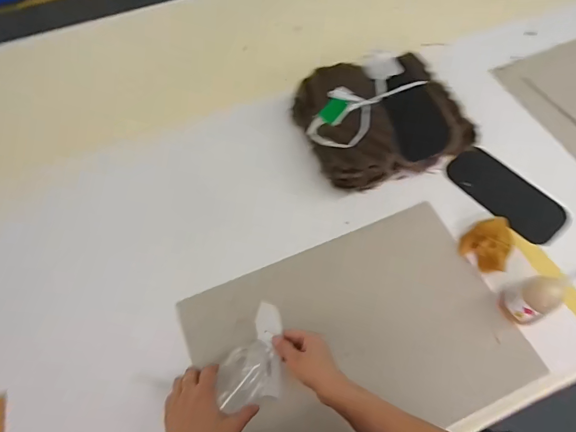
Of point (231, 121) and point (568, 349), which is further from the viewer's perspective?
point (231, 121)

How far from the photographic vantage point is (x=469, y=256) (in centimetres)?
72.1

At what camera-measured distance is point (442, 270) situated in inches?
28.59

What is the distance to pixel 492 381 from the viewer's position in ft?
2.050

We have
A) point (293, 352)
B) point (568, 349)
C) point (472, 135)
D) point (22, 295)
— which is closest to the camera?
point (293, 352)

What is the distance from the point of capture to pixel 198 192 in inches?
36.49

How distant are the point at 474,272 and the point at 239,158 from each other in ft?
2.002

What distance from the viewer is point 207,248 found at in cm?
95.0

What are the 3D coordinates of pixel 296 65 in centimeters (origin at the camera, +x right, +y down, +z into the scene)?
(2.5, -42.7, 106.3)

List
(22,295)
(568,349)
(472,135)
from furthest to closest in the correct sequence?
(472,135), (22,295), (568,349)

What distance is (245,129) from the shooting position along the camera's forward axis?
40.34 inches

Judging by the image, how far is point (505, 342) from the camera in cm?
64.9

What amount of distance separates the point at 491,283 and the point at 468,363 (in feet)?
0.492

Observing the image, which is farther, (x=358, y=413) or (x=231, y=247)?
(x=231, y=247)

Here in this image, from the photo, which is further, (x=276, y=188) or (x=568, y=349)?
(x=276, y=188)

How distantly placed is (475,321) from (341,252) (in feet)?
0.887

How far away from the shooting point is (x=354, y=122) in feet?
2.476

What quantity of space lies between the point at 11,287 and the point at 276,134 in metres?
0.688

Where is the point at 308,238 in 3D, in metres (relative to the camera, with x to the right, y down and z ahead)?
(0.058, 0.062, 1.039)

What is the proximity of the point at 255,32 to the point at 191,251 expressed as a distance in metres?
0.610

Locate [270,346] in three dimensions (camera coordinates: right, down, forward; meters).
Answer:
(-0.027, 0.198, 0.567)

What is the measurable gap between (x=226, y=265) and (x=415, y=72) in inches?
25.31

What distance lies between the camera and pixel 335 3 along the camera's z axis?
1.015m
